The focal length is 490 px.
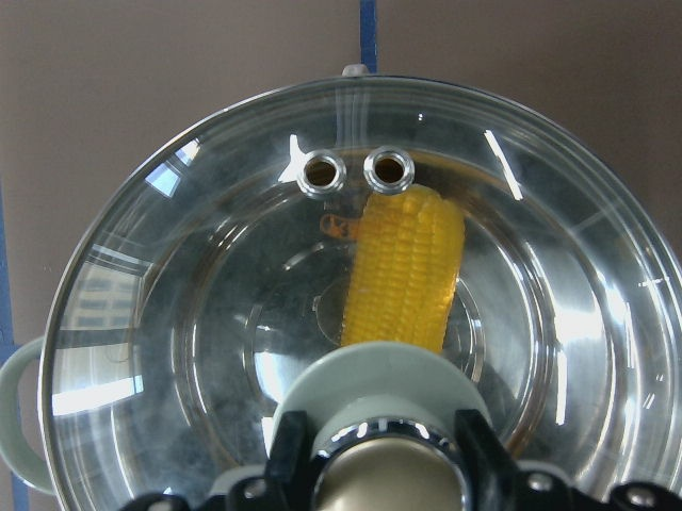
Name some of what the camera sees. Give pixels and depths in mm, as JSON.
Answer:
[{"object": "knob", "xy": [389, 484], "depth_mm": 124}, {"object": "corn", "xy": [407, 277], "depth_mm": 220}]

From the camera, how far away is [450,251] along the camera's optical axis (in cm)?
22.4

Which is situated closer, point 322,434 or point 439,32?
point 322,434

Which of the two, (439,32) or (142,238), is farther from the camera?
(439,32)

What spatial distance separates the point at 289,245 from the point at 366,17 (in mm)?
151

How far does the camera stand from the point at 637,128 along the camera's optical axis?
0.308 meters

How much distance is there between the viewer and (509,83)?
0.306 meters

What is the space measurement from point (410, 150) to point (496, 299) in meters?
0.102

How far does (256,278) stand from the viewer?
0.890 feet

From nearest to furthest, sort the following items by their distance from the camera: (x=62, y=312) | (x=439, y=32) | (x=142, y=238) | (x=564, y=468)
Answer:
(x=62, y=312)
(x=142, y=238)
(x=564, y=468)
(x=439, y=32)

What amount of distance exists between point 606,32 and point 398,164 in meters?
0.192

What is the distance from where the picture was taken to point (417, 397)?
0.490 ft

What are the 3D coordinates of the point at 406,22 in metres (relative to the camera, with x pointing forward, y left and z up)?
(0.303, -0.036, 0.141)

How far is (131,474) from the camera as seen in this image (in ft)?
0.670

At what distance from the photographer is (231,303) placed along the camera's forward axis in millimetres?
268

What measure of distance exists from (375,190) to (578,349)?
4.74 inches

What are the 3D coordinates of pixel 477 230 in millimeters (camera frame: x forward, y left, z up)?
(244, -64, 11)

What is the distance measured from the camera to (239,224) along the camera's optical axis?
0.240 m
